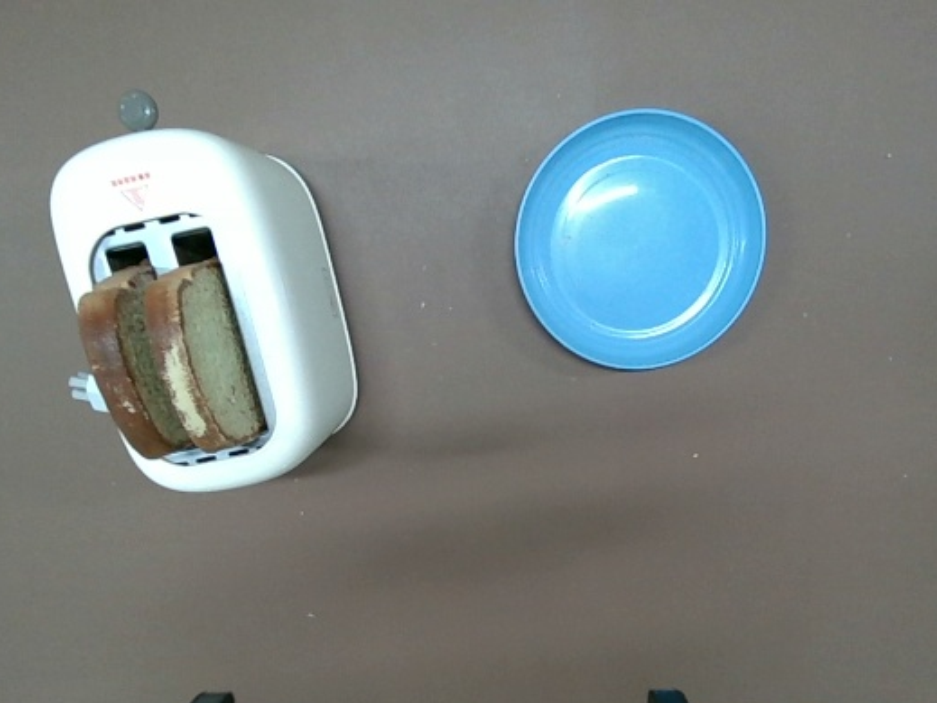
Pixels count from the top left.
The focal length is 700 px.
<question>Someone sees this photo directly on a screen. Which half, left or right, should they look at to find the toaster?
(A) right
(B) left</question>
<answer>(B)</answer>
<question>Suppose you trimmed away the right half of the picture. Would most of the toaster remain?
(A) yes
(B) no</question>
<answer>(A)</answer>
